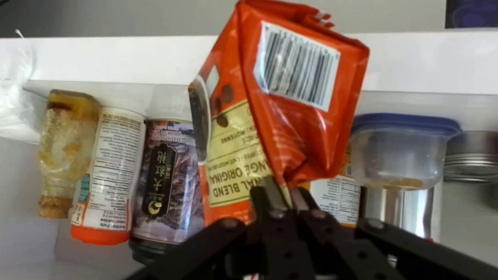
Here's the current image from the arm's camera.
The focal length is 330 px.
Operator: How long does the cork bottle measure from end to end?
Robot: It's about 119 mm long.
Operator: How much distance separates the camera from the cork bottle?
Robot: Approximately 313 mm.
